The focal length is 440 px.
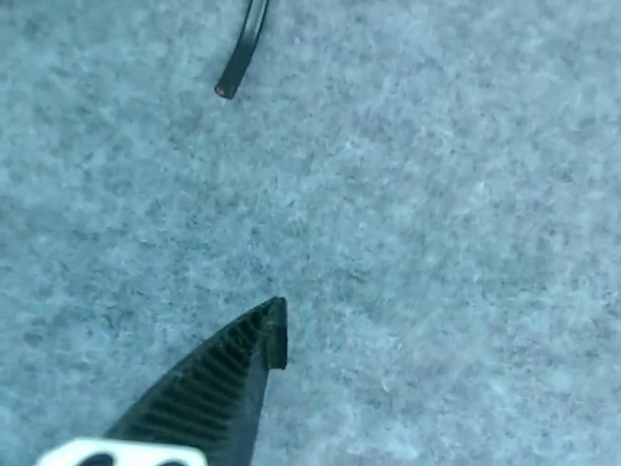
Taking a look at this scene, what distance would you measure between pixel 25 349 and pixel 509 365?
0.139 m

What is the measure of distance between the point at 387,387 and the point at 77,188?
0.106 meters

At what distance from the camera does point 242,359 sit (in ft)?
0.330

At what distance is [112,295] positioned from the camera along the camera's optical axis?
0.124 meters

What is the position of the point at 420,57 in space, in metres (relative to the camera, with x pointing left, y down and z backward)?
(-0.030, -0.054, -0.134)

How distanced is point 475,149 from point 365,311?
6.0 centimetres

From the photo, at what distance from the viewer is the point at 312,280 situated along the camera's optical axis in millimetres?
129

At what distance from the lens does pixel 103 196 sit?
0.125 metres

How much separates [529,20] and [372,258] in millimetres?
90

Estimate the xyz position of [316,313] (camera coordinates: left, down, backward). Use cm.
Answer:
(0.1, 2.3, -12.8)

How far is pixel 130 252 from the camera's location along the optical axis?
12.5 cm

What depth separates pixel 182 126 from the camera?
0.420ft

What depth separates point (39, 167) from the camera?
0.124m

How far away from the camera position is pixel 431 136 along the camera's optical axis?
0.437ft

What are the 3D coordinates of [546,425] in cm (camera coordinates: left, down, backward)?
(-6.7, 5.7, -13.1)

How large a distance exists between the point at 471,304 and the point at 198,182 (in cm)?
8.9

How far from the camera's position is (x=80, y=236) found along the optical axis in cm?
12.4

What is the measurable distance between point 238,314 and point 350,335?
3.3 cm
